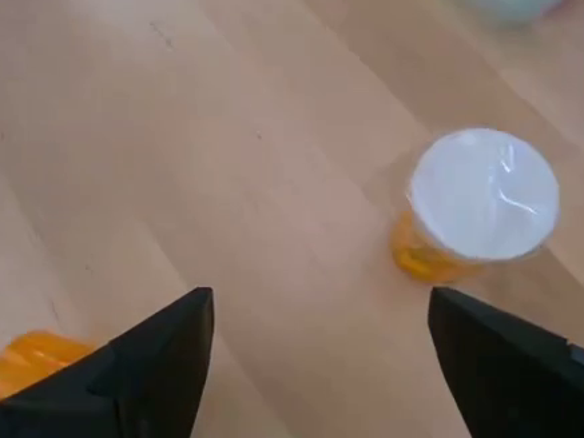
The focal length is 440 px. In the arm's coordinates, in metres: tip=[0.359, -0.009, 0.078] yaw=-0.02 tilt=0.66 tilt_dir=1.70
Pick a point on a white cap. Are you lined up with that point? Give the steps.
White cap: at (484, 190)
Going straight down, the gripper lands at: (329, 333)
Error right in the image ~ 0.050 m
Error up in the image ~ 0.039 m
Image right, in the arm's axes = (cos(yaw), sin(yaw)) = (cos(-0.02), sin(-0.02)) = (1.000, -0.020)
Image up, in the arm's axes = (-sin(yaw), cos(yaw)) = (0.020, 1.000)
Move = error right * image right + error up * image up = 0.050 * (1.000, -0.020) + 0.039 * (0.020, 1.000) = (0.051, 0.038) m
Goal = tip + move = (0.359, -0.009) + (0.051, 0.038) = (0.410, 0.029) m
Length of the move = sqrt(0.051**2 + 0.038**2) = 0.064 m
Lined up (within 0.02 m)? 0.064 >= 0.02, so no
